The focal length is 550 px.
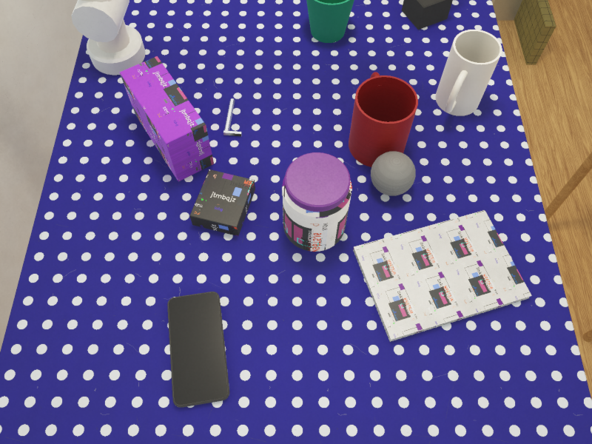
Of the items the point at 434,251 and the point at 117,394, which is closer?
the point at 117,394

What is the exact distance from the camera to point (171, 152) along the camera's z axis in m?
0.773

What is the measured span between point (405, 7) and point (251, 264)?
0.567m

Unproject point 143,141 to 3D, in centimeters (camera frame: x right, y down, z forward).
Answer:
(-24.1, -12.7, 87.3)

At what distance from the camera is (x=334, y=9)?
0.905 m

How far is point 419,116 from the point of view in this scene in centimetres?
90.3

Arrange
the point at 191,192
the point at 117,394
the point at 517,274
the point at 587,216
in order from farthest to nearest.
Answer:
the point at 587,216, the point at 191,192, the point at 517,274, the point at 117,394

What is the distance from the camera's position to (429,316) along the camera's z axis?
0.728 meters

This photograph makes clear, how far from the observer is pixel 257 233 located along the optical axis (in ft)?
2.613

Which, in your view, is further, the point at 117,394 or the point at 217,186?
the point at 217,186

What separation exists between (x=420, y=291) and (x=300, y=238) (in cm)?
17.7

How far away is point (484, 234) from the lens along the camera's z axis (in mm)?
788

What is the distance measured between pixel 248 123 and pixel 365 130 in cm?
20.7

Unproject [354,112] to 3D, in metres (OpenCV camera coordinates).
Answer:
(0.084, -0.158, 0.798)

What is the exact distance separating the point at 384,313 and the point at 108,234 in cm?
40.3

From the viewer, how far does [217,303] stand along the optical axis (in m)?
0.736

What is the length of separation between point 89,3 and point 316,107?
0.377 m

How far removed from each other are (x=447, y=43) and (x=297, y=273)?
51.9cm

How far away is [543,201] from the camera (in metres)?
1.907

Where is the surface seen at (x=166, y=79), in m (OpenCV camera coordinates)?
(-0.189, -0.208, 0.809)

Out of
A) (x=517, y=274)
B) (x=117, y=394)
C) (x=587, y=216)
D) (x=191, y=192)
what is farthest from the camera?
(x=587, y=216)

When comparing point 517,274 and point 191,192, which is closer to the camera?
point 517,274

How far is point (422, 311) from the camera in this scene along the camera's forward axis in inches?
28.77
